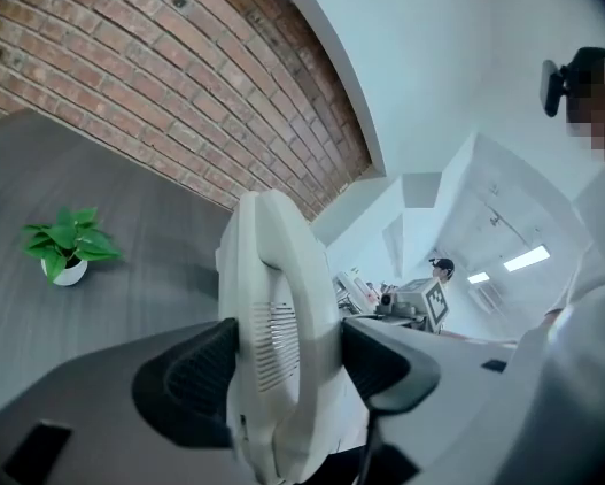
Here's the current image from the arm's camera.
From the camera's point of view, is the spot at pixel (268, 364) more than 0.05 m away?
yes

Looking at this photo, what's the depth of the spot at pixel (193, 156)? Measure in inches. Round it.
About 18 in from the camera.

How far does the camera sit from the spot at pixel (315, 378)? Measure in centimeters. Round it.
Looks like 7 cm.

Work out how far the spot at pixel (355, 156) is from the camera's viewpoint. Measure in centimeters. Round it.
85 cm or so.

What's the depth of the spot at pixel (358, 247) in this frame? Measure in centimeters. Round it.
Somewhere near 117 cm.

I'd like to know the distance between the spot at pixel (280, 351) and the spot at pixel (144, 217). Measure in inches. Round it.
Around 16 in, point to point.

